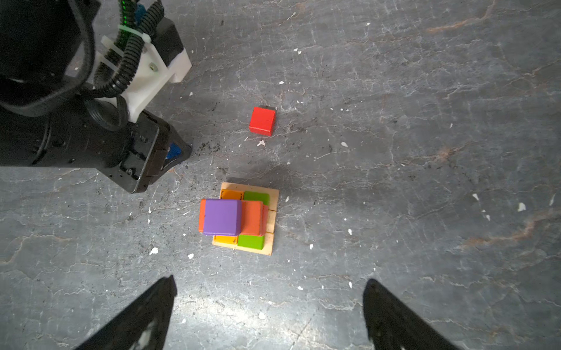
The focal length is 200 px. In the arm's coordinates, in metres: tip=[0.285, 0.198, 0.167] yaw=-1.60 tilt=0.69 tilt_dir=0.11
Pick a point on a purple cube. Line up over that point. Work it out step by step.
Purple cube: at (221, 216)
Where the gripper would land: (280, 246)
Error right in the picture ≈ -0.046 m
Error up in the picture ≈ 0.033 m
Picture right, in the arm's axes = (cos(yaw), sin(yaw)) = (cos(-1.60), sin(-1.60)) = (-0.029, -1.000)
Picture up, in the arm's axes = (-sin(yaw), cos(yaw)) = (1.000, -0.029)
Move = error right × picture right + error up × picture up = -0.046 × (-0.029, -1.000) + 0.033 × (1.000, -0.029) = (0.034, 0.045) m
Target = tip + move = (0.285, 0.198) + (0.034, 0.045) = (0.319, 0.243) m
Length of the move = √(0.034² + 0.045²) = 0.056 m
Lined up to begin with (within 0.02 m)? 0.056 ≥ 0.02, so no
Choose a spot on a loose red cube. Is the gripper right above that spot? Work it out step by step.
Loose red cube: at (262, 120)
Where the gripper would land: (280, 246)
Error right in the picture ≈ -0.020 m
Error up in the picture ≈ 0.151 m
Picture right, in the arm's axes = (cos(yaw), sin(yaw)) = (cos(-1.60), sin(-1.60)) = (-0.029, -1.000)
Picture up, in the arm's axes = (-sin(yaw), cos(yaw)) = (1.000, -0.029)
Move = error right × picture right + error up × picture up = -0.020 × (-0.029, -1.000) + 0.151 × (1.000, -0.029) = (0.152, 0.016) m
Target = tip + move = (0.285, 0.198) + (0.152, 0.016) = (0.437, 0.214) m
Length of the move = √(0.152² + 0.016²) = 0.153 m
Lined up (within 0.02 m)? 0.153 ≥ 0.02, so no
